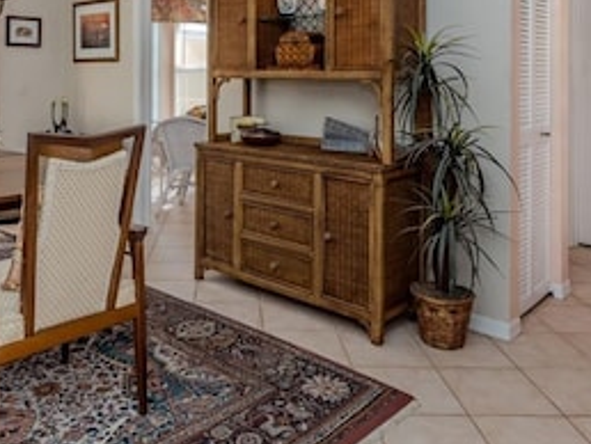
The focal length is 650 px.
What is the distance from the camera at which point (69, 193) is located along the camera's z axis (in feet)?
6.38

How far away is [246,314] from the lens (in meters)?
3.36

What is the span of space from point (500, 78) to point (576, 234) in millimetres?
2207

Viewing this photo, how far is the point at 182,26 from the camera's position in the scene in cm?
675

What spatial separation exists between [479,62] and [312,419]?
5.81ft

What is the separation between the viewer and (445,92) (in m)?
3.15

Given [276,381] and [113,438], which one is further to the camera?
[276,381]

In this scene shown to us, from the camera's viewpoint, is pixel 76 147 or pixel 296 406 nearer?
pixel 76 147

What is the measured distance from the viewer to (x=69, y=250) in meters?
2.05

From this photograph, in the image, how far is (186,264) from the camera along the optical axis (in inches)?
165

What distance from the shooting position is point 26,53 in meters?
5.20

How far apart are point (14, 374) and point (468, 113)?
231cm

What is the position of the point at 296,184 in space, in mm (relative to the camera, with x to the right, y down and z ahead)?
(-6, -205, 3243)

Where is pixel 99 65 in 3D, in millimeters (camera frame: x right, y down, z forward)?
(-1641, -1318, 5164)

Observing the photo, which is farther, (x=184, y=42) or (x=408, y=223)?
(x=184, y=42)

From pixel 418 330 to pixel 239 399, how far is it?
1.02 m

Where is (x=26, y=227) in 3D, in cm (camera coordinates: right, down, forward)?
(-82, 1, 192)

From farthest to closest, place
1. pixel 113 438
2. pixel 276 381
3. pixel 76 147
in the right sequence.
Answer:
pixel 276 381 → pixel 113 438 → pixel 76 147

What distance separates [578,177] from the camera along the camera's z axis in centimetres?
475

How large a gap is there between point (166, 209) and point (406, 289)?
3.11 m

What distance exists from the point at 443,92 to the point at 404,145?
12.4 inches

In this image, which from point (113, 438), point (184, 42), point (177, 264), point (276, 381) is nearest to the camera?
point (113, 438)

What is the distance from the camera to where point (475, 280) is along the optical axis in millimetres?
3203
